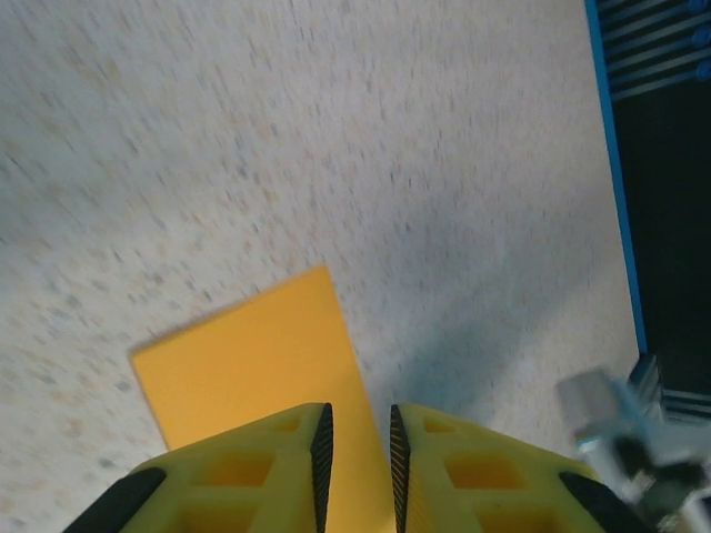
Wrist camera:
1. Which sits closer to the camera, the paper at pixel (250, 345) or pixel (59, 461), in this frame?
pixel (59, 461)
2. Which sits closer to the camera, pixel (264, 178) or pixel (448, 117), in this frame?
pixel (264, 178)
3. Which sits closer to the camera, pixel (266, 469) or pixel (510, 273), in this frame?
pixel (266, 469)
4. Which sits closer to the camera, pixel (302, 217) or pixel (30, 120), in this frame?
pixel (30, 120)
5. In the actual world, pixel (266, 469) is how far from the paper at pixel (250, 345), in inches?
5.0 inches
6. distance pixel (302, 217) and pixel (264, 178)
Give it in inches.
1.0 inches
